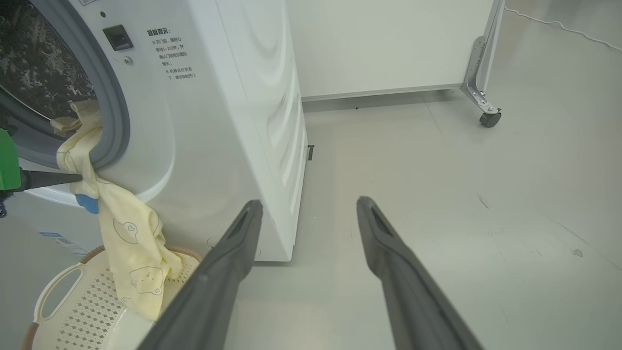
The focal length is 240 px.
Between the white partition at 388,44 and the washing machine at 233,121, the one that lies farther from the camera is the white partition.
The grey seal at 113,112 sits 0.29 m from the camera.
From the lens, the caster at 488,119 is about 0.80 m away.
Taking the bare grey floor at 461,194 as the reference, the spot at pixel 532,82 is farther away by 0.34 m.
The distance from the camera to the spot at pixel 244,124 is 0.30 m.
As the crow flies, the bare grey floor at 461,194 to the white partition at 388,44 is 0.53 m.
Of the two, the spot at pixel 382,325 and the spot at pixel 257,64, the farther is the spot at pixel 382,325.
